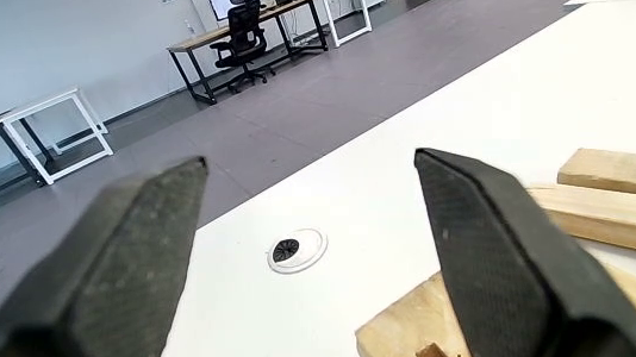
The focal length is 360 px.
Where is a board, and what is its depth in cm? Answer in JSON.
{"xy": [612, 218], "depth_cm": 22.5}
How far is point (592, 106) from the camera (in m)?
0.39
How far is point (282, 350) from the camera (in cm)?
25.8
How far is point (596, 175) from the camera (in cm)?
25.8
